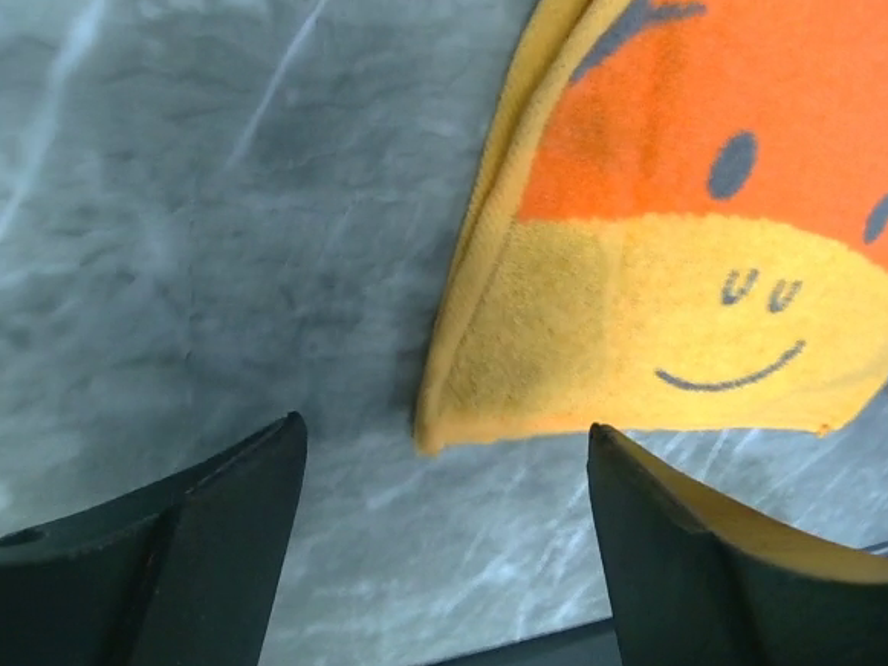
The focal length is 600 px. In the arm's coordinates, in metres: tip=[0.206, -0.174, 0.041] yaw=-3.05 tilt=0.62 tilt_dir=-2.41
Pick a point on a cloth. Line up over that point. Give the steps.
Cloth: at (670, 284)
Where the gripper would land: (402, 384)
Offset right in the picture ≈ 0.090 m
Offset up in the picture ≈ 0.016 m
Picture right, in the arm's axes = (cos(yaw), sin(yaw)) = (cos(-3.05), sin(-3.05)) = (-0.996, -0.091)
Picture up, in the arm's axes = (-sin(yaw), cos(yaw)) = (0.091, -0.996)
Move = offset right × picture right + offset up × picture up = 0.090 × (-0.996, -0.091) + 0.016 × (0.091, -0.996) = (-0.088, -0.024) m
Target = tip + move = (0.206, -0.174) + (-0.088, -0.024) = (0.118, -0.198) m
Distance to move = √((-0.088)² + (-0.024)²) = 0.091 m
Lined up already (within 0.02 m)? 0.091 ≥ 0.02, so no
